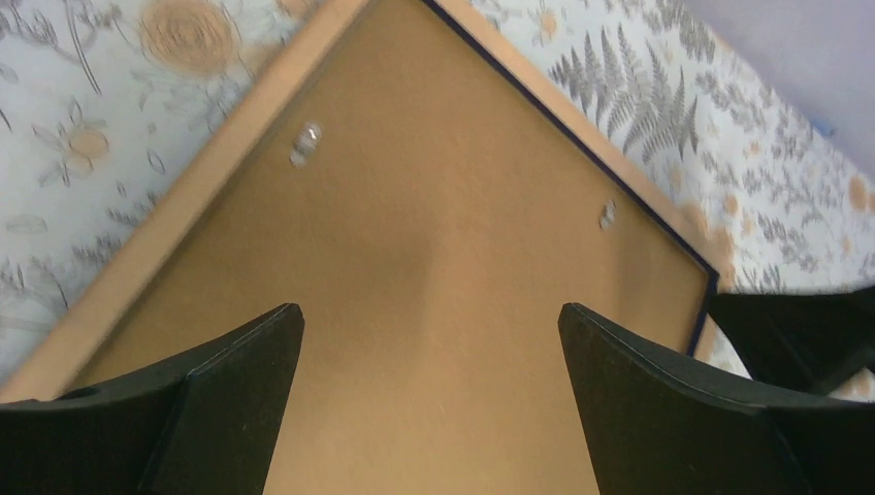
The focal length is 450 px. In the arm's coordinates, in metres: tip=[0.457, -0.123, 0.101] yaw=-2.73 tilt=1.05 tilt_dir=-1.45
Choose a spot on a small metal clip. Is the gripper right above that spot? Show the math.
Small metal clip: pixel (311, 134)
Where the gripper would land: (362, 305)
Offset right in the image ≈ -0.028 m
Offset up in the image ≈ 0.082 m
Image right, in the arm's axes = (cos(yaw), sin(yaw)) = (cos(-2.73), sin(-2.73)) = (-0.916, -0.400)
Image up, in the arm's axes = (-sin(yaw), cos(yaw)) = (0.400, -0.916)
Move = offset right × image right + offset up × image up = -0.028 × (-0.916, -0.400) + 0.082 × (0.400, -0.916) = (0.058, -0.064) m
New position = tip + move = (0.457, -0.123) + (0.058, -0.064) = (0.515, -0.187) m
Length of the move = √(0.058² + (-0.064)²) = 0.086 m
Lined up (within 0.02 m)? 0.086 ≥ 0.02, so no
